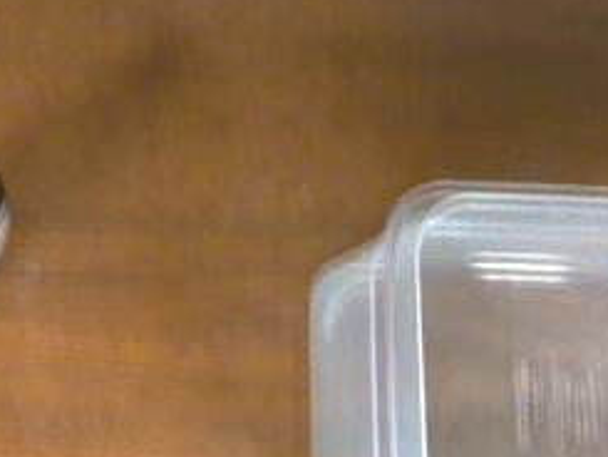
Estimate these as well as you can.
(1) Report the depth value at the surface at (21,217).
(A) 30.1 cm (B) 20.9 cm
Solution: A
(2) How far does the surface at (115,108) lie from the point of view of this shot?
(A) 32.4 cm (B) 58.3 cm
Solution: A
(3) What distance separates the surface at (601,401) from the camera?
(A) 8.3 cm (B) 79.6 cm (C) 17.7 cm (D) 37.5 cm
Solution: D
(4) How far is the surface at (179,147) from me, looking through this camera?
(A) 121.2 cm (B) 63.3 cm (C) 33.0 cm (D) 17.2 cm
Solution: C
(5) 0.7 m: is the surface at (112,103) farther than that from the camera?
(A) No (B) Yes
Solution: A
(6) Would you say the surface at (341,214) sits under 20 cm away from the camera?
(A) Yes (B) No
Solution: B
